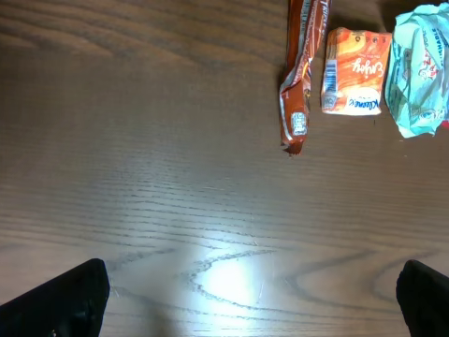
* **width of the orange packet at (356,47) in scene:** 0.052 m.
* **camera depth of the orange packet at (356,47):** 0.261 m.
